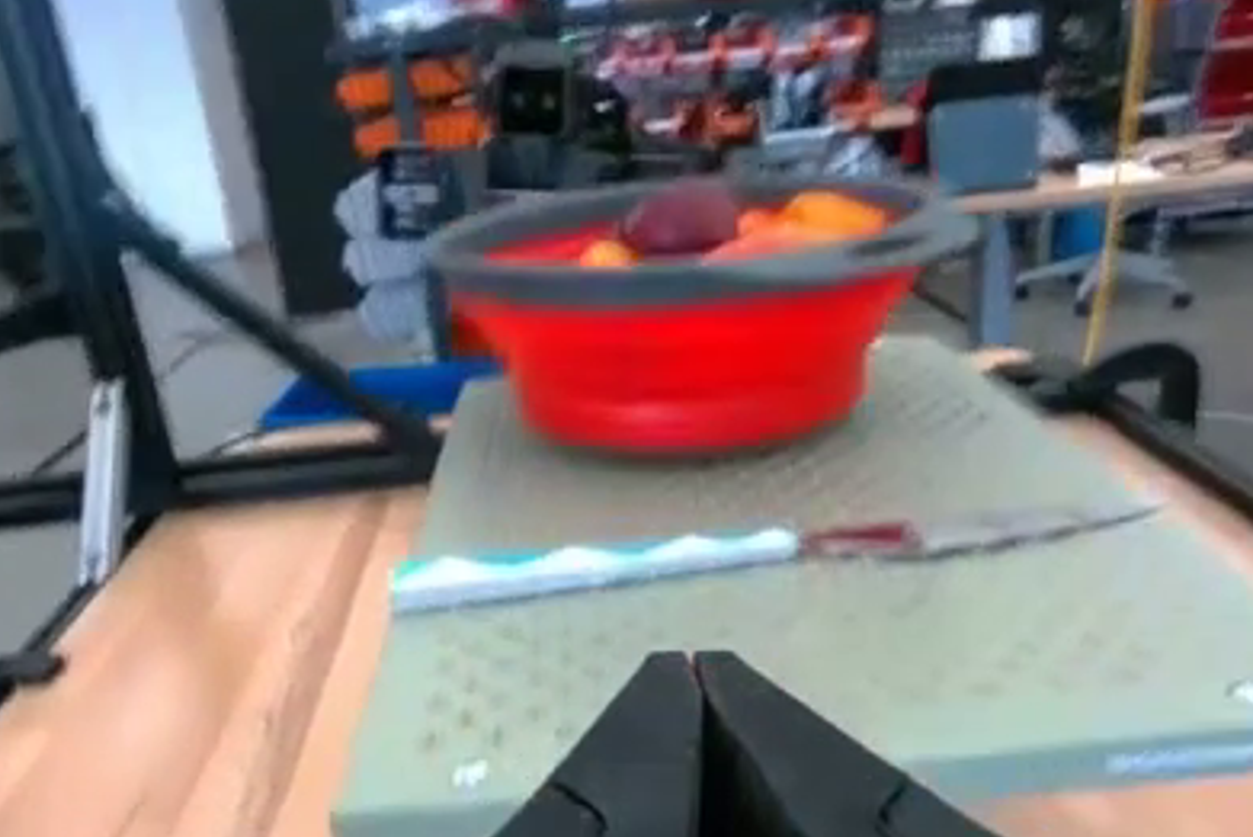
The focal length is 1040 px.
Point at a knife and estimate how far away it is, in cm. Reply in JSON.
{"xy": [463, 578], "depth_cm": 29.0}
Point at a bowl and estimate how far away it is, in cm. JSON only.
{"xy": [684, 354], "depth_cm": 32.9}
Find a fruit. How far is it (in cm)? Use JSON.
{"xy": [684, 219], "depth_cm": 38.1}
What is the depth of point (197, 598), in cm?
66.2
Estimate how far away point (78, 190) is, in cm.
70.2
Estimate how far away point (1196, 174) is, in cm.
222.9
